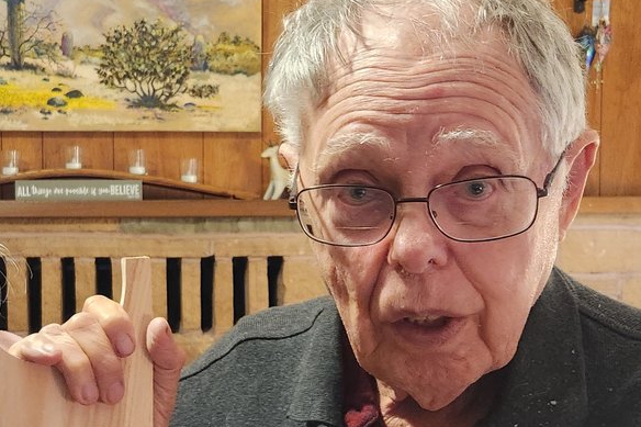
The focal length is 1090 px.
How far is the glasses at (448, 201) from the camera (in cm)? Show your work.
Opposite edges: (299, 224), (549, 192)
Physical span ≈ 14.8 cm
Apparent span = √((549 − 299)² + (224 − 192)²) = 252 px
Distance from the camera = focal length × physical span / apparent span = 1090 × 14.8 / 252 = 64.0 cm
